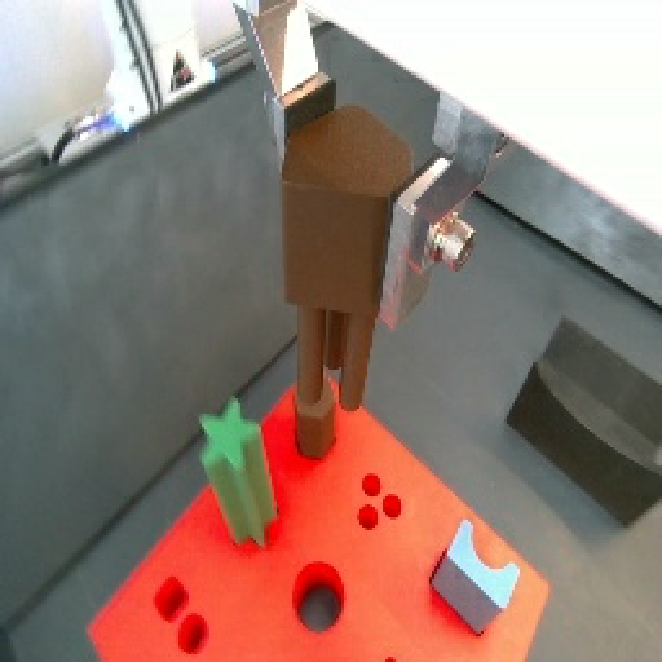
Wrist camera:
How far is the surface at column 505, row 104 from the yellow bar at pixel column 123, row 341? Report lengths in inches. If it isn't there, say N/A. N/A
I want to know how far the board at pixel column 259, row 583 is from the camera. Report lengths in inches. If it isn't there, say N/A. 11.4
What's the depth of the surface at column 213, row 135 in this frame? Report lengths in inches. 16.0
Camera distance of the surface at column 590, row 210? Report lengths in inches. 19.9
